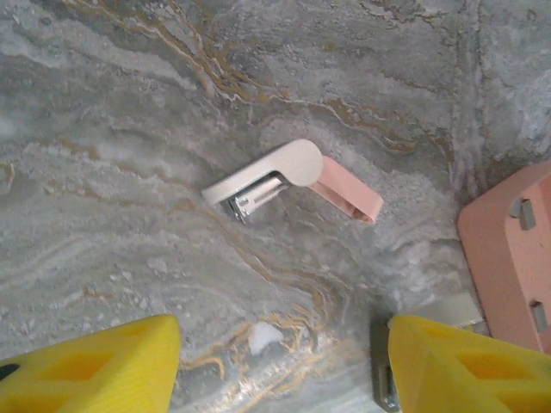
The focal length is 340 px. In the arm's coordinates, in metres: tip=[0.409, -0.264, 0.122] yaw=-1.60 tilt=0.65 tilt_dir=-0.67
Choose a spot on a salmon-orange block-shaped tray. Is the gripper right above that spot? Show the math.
Salmon-orange block-shaped tray: pixel (504, 227)
Where the gripper would land: (207, 279)
Offset right in the picture ~ 0.193 m
Offset up in the picture ~ 0.028 m
Picture right, in the arm's axes = (cos(yaw), sin(yaw)) = (cos(-1.60), sin(-1.60)) = (-0.029, -1.000)
Picture up, in the arm's axes = (-sin(yaw), cos(yaw)) = (1.000, -0.029)
Move = offset right * picture right + offset up * picture up = 0.193 * (-0.029, -1.000) + 0.028 * (1.000, -0.029) = (0.022, -0.194) m
Goal = tip + move = (0.409, -0.264) + (0.022, -0.194) = (0.431, -0.458) m
Length of the move = sqrt(0.022**2 + (-0.194)**2) = 0.195 m
Lined up (within 0.02 m)? 0.195 >= 0.02, so no
